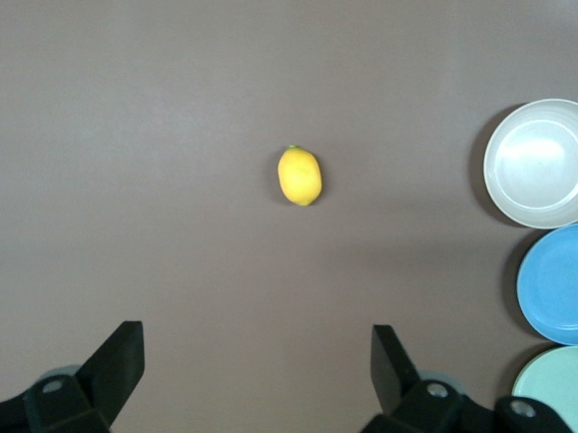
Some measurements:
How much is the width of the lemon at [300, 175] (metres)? Approximately 0.062 m
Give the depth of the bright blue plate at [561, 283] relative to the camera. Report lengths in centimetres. Approximately 61.4 cm
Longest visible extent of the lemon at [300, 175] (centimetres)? Approximately 9.1 cm
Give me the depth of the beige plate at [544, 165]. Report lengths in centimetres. Approximately 59.5 cm
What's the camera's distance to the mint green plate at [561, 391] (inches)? Approximately 24.8 in
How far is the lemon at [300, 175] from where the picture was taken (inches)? Approximately 22.0 in
